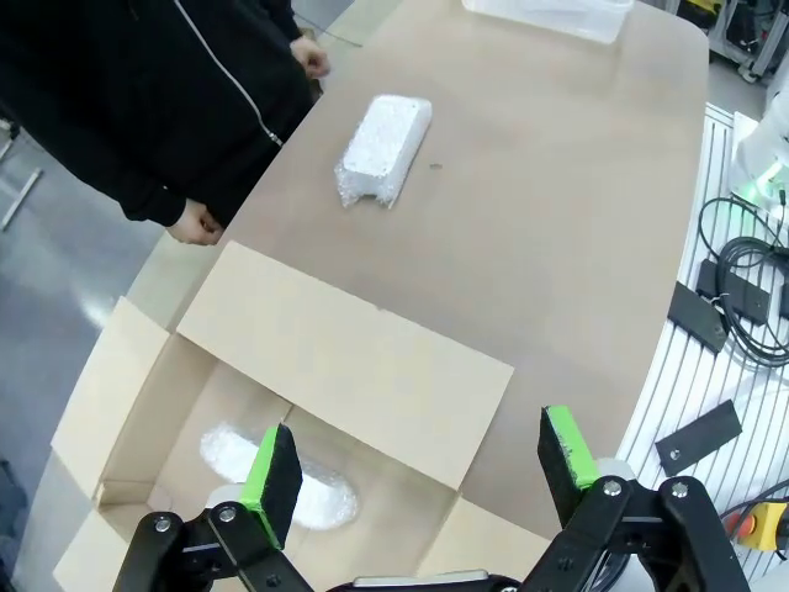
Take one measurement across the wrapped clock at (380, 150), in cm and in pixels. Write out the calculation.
Real span ≈ 8.7 cm
Edge pixels: (353, 138), (411, 165)
Span in pixels = √((411 - 353)² + (165 - 138)²) = 64 px
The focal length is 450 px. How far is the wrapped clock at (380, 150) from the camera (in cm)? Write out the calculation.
Depth = focal length × real span / span in pixels = 450 × 8.7 / 64 = 61.2 cm
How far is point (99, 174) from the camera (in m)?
0.55
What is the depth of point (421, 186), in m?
0.59
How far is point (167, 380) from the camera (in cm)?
47.5
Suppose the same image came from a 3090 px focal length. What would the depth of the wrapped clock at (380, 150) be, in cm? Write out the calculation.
Depth = focal length × real span / span in pixels = 3090 × 8.7 / 64 = 420.0 cm
